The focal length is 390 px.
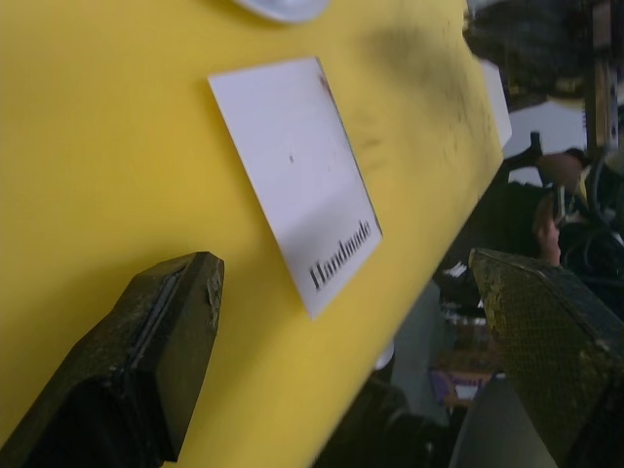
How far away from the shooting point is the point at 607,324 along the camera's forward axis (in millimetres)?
62

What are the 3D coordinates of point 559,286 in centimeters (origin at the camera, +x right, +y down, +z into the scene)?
(4.6, 1.0, 7.1)

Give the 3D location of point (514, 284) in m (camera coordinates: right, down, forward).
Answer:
(0.043, 0.011, 0.082)

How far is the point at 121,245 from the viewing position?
91mm

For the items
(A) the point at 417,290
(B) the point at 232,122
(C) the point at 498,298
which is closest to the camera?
(C) the point at 498,298

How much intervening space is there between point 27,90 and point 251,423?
0.333 feet

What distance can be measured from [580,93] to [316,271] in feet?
0.58

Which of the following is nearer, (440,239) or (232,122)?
(232,122)

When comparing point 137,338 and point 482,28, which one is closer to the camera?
point 137,338

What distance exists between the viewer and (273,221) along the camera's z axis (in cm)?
12.6

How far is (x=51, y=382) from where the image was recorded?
0.184 feet

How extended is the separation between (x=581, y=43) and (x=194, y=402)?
0.737 ft

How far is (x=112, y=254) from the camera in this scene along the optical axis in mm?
89

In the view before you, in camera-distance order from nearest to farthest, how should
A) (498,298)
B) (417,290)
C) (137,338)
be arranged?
1. (137,338)
2. (498,298)
3. (417,290)

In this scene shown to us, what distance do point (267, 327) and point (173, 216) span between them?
0.05 metres

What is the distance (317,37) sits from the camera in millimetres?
173

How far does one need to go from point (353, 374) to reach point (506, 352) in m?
0.09

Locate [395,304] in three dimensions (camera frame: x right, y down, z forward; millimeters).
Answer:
(43, 37, 201)

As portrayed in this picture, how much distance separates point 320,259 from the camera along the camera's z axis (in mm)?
142

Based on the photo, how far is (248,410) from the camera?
112mm

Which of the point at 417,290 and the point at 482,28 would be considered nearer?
the point at 482,28

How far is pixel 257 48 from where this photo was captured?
13.8cm

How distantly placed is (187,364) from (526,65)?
196mm
